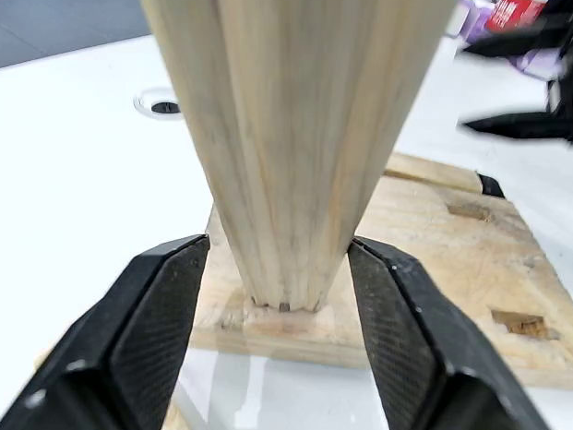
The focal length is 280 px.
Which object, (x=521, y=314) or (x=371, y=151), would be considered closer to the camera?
(x=371, y=151)

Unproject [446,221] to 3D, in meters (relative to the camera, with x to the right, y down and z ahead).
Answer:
(0.116, 0.005, 0.205)

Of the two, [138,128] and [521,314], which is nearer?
[521,314]

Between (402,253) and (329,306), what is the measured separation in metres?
0.07

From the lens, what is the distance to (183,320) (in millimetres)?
77

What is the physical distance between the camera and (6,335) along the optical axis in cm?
13.0

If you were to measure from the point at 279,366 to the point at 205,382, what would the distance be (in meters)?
0.04

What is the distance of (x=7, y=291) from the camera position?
14.4 centimetres

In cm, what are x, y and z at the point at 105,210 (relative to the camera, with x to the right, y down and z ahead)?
(-12.3, -0.3, 19.0)

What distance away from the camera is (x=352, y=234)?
9.0 cm

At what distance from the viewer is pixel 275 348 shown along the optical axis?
0.13 m

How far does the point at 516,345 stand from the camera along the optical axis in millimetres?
140

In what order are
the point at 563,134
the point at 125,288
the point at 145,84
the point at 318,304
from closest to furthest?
1. the point at 125,288
2. the point at 318,304
3. the point at 563,134
4. the point at 145,84

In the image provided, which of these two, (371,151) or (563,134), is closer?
(371,151)

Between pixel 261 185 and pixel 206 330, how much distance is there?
0.09 metres

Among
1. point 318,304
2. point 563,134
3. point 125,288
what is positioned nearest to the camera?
point 125,288

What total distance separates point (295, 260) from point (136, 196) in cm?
15.9

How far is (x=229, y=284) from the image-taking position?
0.13 m

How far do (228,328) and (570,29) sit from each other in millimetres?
291

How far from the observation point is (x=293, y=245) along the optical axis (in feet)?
0.29

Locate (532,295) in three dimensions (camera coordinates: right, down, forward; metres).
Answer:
(0.148, 0.049, 0.166)

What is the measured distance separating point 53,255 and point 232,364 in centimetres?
12.4

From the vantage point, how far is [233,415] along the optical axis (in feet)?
0.41
